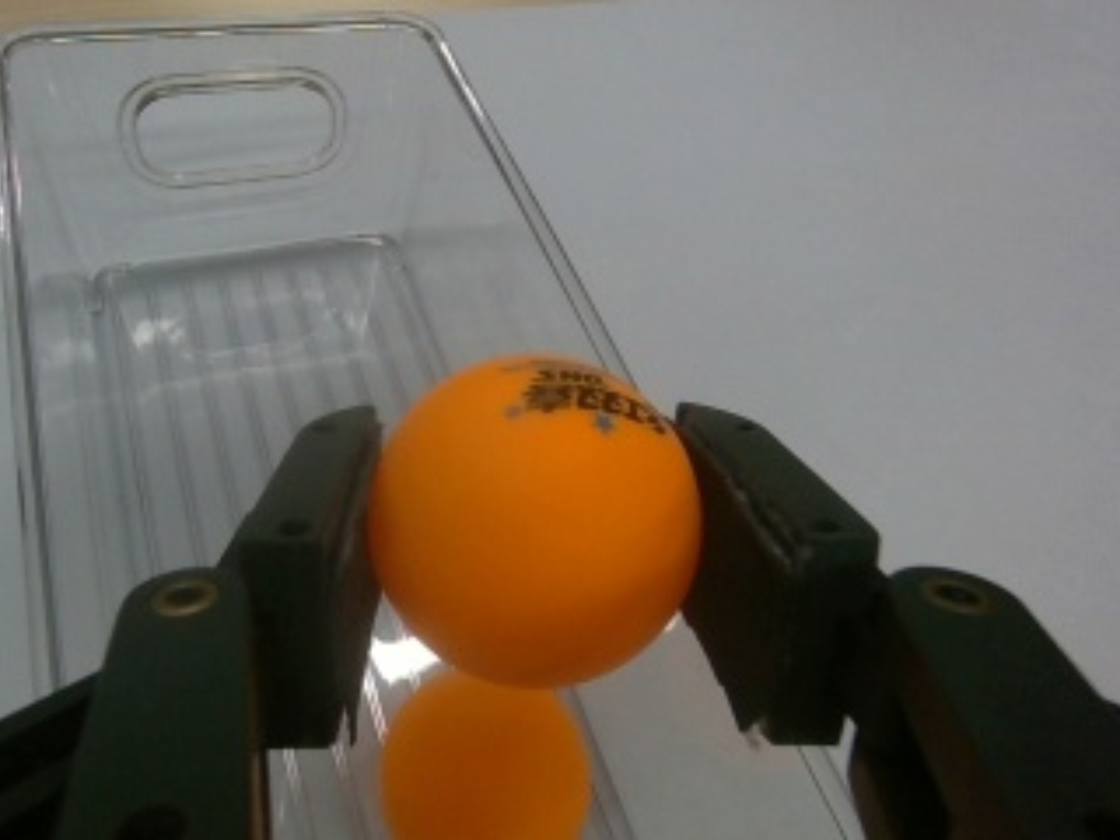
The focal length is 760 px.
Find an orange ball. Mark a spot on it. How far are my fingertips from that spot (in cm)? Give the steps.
Where the fingertips would meet: pixel (516, 470), depth ≈ 11.4 cm
Orange ball: pixel (537, 488), depth ≈ 6.6 cm
Forward = object depth - fingertip depth = 6.6 - 11.4 = -4.8 cm
Right of the fingertips ≈ -0.2 cm
Down from the fingertips ≈ -0.2 cm
Distance = √(forward² + right² + down²) = √((-4.8)² + (-0.2)² + (-0.2)²) = 4.8 cm
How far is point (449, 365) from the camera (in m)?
0.22
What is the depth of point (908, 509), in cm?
22.4
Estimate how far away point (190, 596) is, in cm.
6.9
